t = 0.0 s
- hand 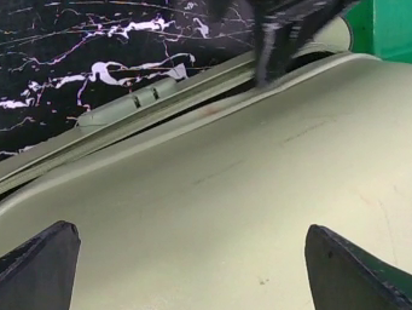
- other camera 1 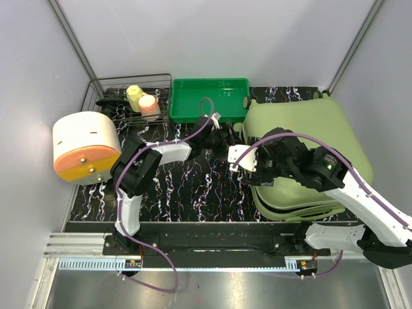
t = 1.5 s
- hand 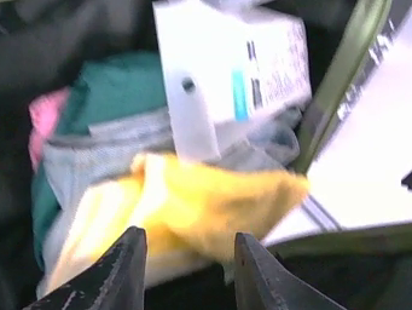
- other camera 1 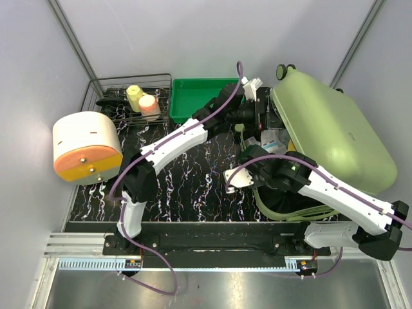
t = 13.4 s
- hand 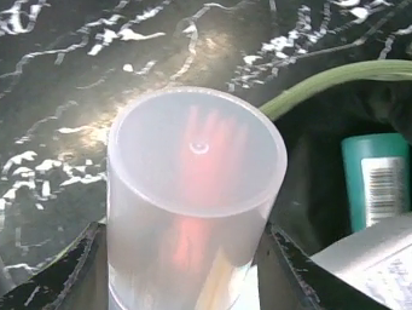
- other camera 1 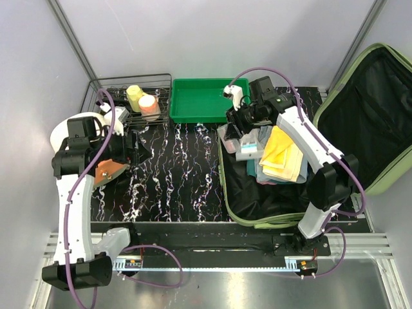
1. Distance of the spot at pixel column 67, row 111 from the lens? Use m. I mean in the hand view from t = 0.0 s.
0.408 m.
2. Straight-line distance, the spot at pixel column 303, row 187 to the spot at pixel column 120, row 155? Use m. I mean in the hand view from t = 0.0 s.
0.112 m.
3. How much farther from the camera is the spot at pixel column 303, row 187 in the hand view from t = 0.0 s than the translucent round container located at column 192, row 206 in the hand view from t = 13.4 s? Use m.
0.157 m.
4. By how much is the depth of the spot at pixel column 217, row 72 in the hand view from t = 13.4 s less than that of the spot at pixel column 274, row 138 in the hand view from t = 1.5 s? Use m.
0.072 m.
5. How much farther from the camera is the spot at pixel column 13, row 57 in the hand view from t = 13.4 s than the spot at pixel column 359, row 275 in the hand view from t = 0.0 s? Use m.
0.305 m.
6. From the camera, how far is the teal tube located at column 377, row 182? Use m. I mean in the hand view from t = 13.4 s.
0.277 m.
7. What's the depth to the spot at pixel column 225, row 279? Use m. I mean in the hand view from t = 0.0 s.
0.244 m.
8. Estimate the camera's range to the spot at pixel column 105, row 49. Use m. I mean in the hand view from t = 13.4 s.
0.384 m.
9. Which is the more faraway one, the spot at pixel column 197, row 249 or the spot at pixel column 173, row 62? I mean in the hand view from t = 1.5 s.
The spot at pixel column 197, row 249.
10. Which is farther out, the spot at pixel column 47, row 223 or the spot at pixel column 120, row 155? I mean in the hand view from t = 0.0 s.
The spot at pixel column 120, row 155.
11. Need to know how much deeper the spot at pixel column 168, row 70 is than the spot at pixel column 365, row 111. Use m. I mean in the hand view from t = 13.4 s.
0.102 m.
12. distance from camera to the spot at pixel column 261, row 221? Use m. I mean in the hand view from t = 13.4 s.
0.125 m.
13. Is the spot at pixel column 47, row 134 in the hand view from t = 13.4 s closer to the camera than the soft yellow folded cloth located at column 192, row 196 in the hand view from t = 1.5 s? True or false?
False.
